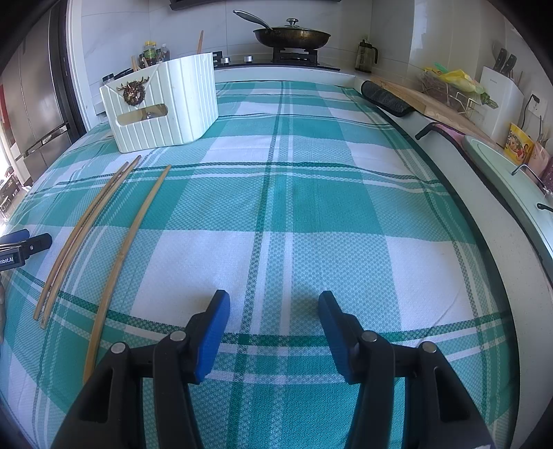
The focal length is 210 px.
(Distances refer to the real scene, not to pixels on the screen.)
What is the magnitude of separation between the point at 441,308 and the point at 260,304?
0.431 feet

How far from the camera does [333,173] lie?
8.12 inches

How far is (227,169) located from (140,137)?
16.8 centimetres

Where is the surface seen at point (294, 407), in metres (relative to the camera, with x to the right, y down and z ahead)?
(0.011, 0.088, 0.084)

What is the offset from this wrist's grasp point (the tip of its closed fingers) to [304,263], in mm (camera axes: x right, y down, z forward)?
(20, -20, 12)

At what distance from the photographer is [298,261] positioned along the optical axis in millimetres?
142

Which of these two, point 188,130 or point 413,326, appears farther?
point 188,130

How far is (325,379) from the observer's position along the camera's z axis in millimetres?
93

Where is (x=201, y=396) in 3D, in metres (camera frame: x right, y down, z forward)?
(-0.038, 0.085, 0.086)

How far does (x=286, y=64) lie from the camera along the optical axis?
0.56 m

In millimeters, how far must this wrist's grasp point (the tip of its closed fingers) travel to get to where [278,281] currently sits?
10

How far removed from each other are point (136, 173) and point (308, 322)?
252mm

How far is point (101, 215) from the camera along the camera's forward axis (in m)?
0.17

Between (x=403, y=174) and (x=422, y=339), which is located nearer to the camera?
(x=422, y=339)

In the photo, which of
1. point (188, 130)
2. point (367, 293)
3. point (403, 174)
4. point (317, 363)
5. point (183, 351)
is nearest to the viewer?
point (183, 351)

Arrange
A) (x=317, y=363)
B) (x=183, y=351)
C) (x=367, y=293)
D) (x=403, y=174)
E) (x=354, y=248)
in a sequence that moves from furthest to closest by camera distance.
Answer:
1. (x=403, y=174)
2. (x=354, y=248)
3. (x=367, y=293)
4. (x=317, y=363)
5. (x=183, y=351)

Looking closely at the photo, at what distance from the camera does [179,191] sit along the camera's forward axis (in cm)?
18.9

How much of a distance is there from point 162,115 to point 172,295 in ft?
0.78

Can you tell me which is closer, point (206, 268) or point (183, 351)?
point (183, 351)

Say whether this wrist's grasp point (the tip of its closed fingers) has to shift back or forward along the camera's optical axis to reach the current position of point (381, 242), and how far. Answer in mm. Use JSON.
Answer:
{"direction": "forward", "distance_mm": 20}

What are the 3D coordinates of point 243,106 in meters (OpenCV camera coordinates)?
(-0.058, -0.262, 0.360)

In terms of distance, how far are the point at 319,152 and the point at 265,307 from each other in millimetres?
193

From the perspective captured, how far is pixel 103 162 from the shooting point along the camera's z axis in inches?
9.96

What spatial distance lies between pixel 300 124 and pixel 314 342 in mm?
298

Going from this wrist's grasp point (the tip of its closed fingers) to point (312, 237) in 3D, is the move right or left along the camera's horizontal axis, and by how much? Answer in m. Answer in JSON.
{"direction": "right", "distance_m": 0.028}

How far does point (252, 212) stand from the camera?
17.0cm

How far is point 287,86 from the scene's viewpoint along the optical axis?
19.40 inches
